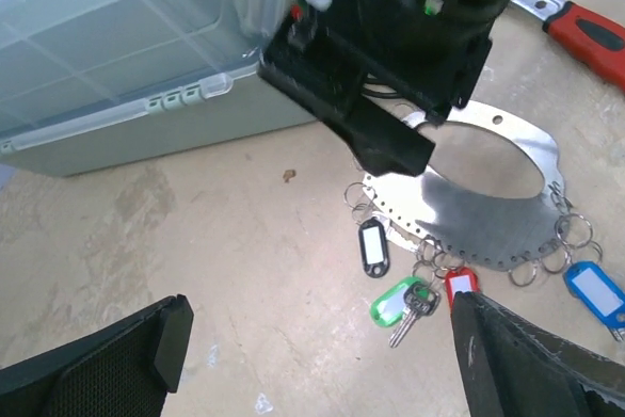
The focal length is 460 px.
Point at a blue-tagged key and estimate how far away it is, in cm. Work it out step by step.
Location: (594, 288)
Edges: (590, 309), (615, 285)
Size in the image = sqrt((615 - 590)**2 + (309 - 285)**2) = 35 px
Actual size ~ 2.2 cm
Depth = focal length * actual size / size in the image = 460 * 2.2 / 35 = 28.9 cm
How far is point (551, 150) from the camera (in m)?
0.34
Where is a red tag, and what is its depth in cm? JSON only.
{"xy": [459, 281], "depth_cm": 33.7}
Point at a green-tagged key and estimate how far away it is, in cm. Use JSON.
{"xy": [386, 309], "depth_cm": 35.7}
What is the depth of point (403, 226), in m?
0.37
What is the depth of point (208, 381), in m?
0.41
